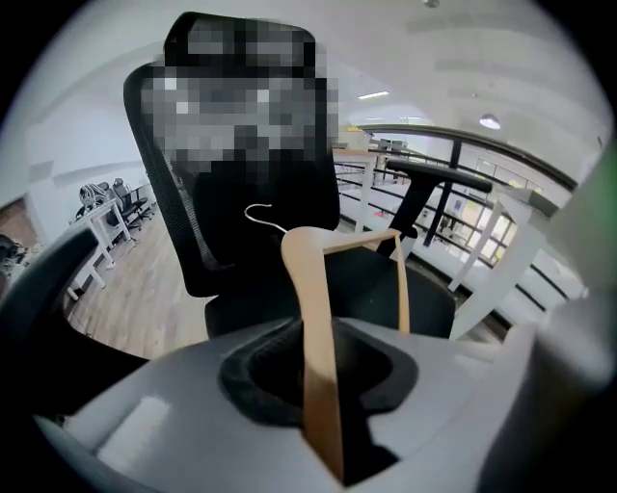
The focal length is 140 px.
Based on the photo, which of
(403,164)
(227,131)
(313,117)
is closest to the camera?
(227,131)

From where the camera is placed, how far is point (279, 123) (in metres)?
0.29

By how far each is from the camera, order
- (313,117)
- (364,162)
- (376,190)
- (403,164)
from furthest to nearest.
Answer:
1. (376,190)
2. (364,162)
3. (313,117)
4. (403,164)

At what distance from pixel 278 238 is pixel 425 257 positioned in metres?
1.16

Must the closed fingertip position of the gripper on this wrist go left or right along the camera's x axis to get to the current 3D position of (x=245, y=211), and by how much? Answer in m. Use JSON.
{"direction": "left", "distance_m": 0.160}

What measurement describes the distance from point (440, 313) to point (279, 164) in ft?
1.70

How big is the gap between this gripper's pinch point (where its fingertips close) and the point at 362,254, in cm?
34.0

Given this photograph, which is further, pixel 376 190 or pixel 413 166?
pixel 376 190

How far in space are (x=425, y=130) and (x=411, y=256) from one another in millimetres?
977

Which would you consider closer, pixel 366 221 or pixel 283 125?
pixel 283 125

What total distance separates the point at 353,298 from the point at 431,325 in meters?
0.18

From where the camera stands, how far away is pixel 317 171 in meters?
0.39

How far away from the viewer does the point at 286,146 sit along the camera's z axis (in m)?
0.32

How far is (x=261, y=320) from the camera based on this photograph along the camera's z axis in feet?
0.93

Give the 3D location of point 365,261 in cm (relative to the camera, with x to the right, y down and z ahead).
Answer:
(14.9, 4.2, 40.0)

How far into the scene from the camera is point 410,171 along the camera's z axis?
274 millimetres

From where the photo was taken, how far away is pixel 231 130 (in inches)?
9.12

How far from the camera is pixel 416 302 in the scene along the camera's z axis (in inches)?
10.96

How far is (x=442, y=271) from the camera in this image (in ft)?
2.85

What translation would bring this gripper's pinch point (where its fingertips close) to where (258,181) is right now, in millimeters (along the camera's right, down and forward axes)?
(-133, -202, 191)

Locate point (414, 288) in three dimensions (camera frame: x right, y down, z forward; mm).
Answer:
(245, 102, 307)

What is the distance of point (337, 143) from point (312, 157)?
79.1cm

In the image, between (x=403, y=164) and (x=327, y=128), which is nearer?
(x=403, y=164)

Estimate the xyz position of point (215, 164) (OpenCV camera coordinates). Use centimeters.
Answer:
(-19.5, -16.5, 23.3)

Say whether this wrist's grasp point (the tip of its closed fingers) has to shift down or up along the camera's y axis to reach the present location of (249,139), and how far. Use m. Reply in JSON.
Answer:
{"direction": "up", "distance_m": 0.291}

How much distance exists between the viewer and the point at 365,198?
1.18 m

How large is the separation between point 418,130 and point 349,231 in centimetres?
107.0
